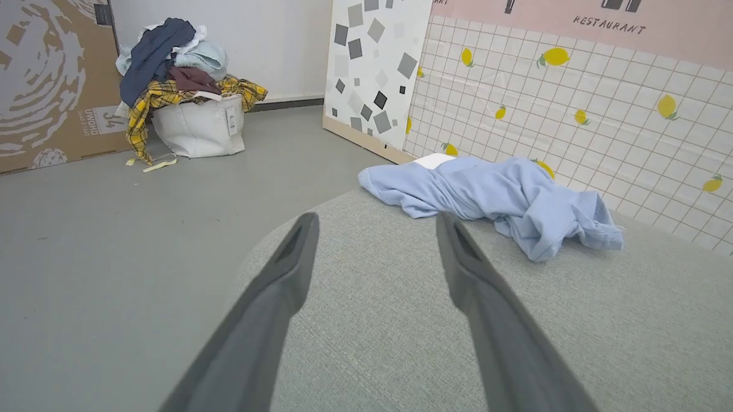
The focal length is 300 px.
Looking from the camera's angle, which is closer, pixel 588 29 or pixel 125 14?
pixel 588 29

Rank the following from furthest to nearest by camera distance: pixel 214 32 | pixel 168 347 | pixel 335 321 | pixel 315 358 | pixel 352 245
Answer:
pixel 214 32 > pixel 168 347 > pixel 352 245 > pixel 335 321 > pixel 315 358

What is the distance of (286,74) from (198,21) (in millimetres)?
525

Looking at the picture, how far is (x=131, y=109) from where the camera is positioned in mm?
993

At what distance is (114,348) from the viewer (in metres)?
0.561

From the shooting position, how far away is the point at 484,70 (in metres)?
0.999

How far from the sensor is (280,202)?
1.026 metres

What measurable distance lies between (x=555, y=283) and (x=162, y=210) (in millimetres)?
1024

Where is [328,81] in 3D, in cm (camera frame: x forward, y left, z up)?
(148.9, 19.1, 63.0)

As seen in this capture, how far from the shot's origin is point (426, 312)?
0.273 meters

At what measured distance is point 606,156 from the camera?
853 millimetres

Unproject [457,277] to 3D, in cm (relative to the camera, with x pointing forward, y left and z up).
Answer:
(8.3, -2.5, -2.0)

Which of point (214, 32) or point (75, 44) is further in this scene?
point (214, 32)

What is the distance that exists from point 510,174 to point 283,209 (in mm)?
780

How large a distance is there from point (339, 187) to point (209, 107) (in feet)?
1.851

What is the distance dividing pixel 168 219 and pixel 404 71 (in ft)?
3.273

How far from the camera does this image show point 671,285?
318 millimetres

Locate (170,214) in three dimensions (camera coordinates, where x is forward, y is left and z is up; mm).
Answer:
(900, 596, -24)

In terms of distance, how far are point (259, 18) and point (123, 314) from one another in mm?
1469

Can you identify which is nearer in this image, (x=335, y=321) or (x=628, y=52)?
(x=335, y=321)

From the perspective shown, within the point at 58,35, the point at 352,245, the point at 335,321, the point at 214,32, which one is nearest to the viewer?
the point at 335,321

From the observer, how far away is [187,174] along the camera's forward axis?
1099 mm

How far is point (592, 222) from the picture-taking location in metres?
0.330
